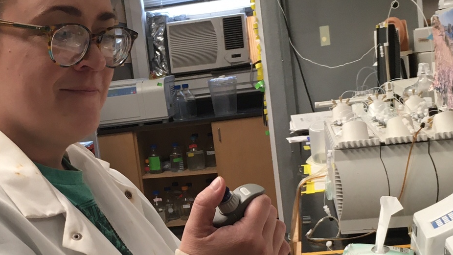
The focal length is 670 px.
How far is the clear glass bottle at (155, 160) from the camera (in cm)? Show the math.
Endpoints: (152, 144), (156, 173)
Physical size ≈ 22.6 cm
Size in the image = √((156 − 152)² + (173 − 144)²) = 29 px
Depth = focal length × physical size / size in the image = 670 × 22.6 / 29 = 522.1 cm
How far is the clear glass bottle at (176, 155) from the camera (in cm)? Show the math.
Endpoints: (176, 142), (178, 171)
Physical size ≈ 22.5 cm
Size in the image = √((178 − 176)² + (171 − 142)²) = 29 px
Depth = focal length × physical size / size in the image = 670 × 22.5 / 29 = 519.8 cm
